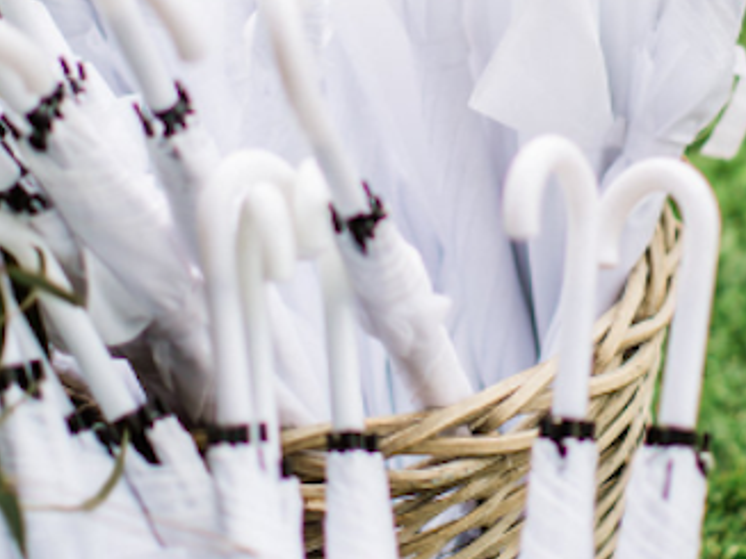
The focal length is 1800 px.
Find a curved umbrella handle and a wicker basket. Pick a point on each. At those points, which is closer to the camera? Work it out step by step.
Curved umbrella handle: pixel (576, 254), depth ~ 119.6 cm
Wicker basket: pixel (498, 446), depth ~ 134.8 cm
Comparison: 119.6 < 134.8
Closer to the camera: curved umbrella handle
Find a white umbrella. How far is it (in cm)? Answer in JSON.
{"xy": [439, 44], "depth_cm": 154.0}
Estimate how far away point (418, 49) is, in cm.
154.6
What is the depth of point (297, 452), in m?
1.339
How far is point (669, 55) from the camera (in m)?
1.458
